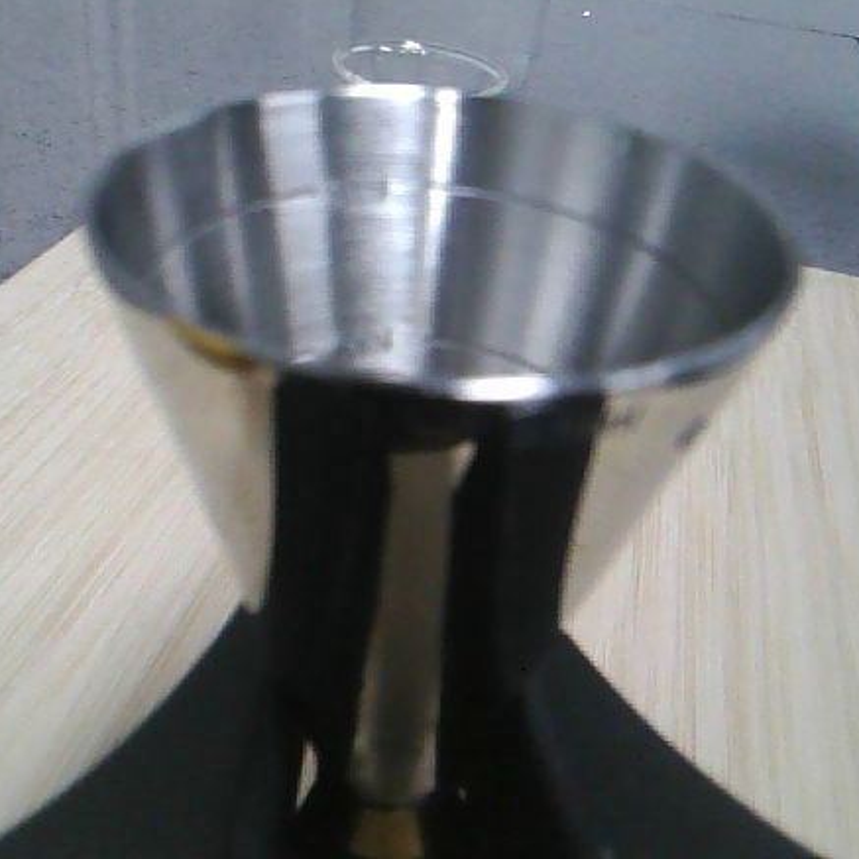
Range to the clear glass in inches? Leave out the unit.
21

